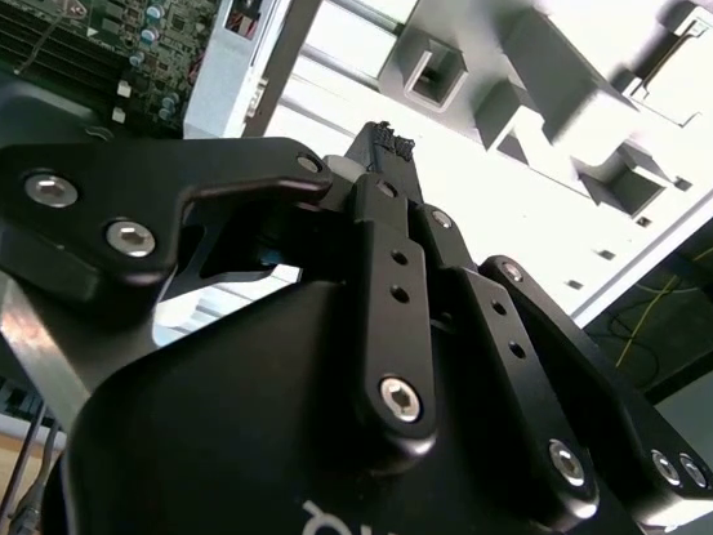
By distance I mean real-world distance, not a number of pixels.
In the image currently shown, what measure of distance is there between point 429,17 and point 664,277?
1.475 meters

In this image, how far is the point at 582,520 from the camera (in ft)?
0.240

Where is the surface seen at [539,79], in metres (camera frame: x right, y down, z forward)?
(0.095, -0.098, 0.265)

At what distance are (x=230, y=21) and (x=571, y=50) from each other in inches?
6.74

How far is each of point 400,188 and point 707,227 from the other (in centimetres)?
155.9

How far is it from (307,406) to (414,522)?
0.79 inches

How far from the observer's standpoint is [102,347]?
0.071 m

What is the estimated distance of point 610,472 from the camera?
96 millimetres

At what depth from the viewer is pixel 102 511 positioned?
5.0 cm

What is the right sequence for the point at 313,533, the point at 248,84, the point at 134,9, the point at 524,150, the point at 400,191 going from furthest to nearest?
the point at 524,150, the point at 134,9, the point at 248,84, the point at 400,191, the point at 313,533

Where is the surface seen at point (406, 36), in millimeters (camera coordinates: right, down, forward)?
(32, -149, 326)

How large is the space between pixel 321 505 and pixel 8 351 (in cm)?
5.9

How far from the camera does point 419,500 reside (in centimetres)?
6.9

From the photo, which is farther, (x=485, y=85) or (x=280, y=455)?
(x=485, y=85)

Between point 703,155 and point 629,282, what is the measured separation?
0.129 m

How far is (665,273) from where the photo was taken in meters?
1.496

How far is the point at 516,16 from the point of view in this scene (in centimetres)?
31.7

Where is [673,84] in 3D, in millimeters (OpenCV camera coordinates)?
(203, -117, 326)

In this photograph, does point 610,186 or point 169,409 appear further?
point 610,186

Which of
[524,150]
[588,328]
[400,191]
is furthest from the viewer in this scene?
[588,328]

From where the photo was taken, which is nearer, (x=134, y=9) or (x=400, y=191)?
(x=400, y=191)

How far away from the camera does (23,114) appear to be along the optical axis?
314 mm

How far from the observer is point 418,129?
0.372 meters
